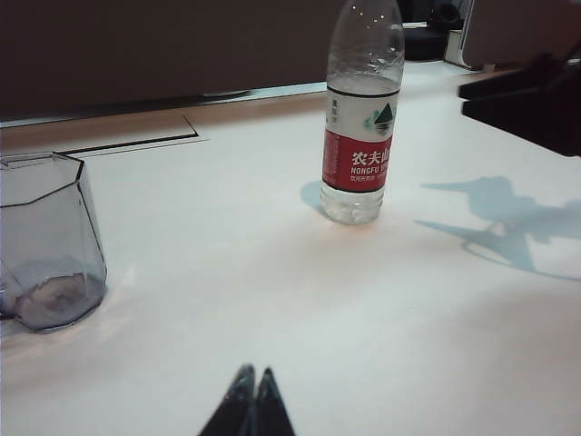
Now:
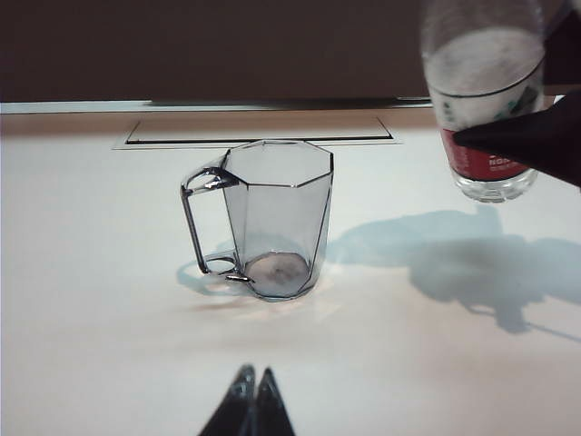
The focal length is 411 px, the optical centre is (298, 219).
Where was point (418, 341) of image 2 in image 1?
[208, 333]
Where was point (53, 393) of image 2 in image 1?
out of view
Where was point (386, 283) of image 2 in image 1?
[180, 284]
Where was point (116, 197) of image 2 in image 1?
out of view
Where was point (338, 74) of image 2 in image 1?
[134, 75]
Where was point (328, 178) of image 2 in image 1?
[72, 189]
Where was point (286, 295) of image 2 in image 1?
[65, 322]
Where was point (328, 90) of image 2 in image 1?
[127, 92]
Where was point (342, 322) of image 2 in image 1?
[130, 335]
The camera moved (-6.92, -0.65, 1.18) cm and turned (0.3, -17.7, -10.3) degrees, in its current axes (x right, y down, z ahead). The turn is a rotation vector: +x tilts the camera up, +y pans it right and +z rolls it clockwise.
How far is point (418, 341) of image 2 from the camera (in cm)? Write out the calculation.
In image 1: (208, 333)
Lens distortion: small
Corrected for the turn = (208, 333) rotated by (-0.3, 17.7, 10.3) degrees = (317, 326)
Parallax in x = 317 - 418 = -101 px
Pixels from centre = 317 - 298 = 19 px
Depth = (focal length × move right - pixels from centre × move ahead) / parallax = (411 × (-6.92) - 19 × 1.18) / (-101) = (-2844.12 - 22.42) / (-101) = -2866.54 / (-101) = 28.4 cm
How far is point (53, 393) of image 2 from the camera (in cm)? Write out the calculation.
In image 1: out of view, so can't triangulate
Depth ≈ 24.9 cm
